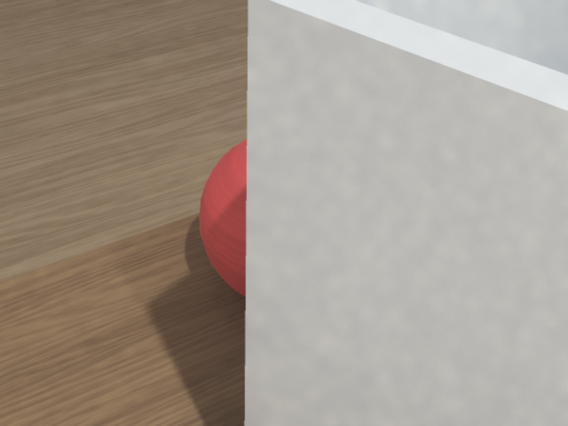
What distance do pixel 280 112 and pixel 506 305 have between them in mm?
58

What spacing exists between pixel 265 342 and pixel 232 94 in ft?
6.806

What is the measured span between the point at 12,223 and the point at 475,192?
176.3cm

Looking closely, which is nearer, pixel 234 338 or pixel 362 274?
pixel 362 274

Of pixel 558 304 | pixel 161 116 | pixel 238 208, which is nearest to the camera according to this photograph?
pixel 558 304

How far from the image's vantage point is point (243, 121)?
2149 millimetres

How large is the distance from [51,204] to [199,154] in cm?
37.7

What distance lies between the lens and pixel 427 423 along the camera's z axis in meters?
0.187

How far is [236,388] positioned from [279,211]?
0.135 meters

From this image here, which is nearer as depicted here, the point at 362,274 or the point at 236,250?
the point at 362,274

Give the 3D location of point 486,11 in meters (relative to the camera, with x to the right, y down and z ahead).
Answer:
(0.056, -0.055, 0.228)

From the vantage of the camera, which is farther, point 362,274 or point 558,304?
point 362,274

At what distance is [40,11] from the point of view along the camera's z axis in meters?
2.610

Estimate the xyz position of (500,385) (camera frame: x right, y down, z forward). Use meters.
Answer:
(0.043, 0.034, 0.166)

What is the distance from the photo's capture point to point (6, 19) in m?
2.554

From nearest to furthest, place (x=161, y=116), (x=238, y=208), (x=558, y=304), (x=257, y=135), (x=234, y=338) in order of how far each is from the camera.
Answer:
(x=558, y=304), (x=257, y=135), (x=238, y=208), (x=234, y=338), (x=161, y=116)

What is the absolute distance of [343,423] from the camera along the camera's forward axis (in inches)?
8.18

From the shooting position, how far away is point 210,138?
6.833 feet

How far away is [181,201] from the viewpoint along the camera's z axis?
187.6 centimetres

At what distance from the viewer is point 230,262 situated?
0.998 ft

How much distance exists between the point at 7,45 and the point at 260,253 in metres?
2.420

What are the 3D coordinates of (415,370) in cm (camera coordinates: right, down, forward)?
(2.9, 3.4, 18.1)

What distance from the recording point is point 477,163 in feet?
0.471
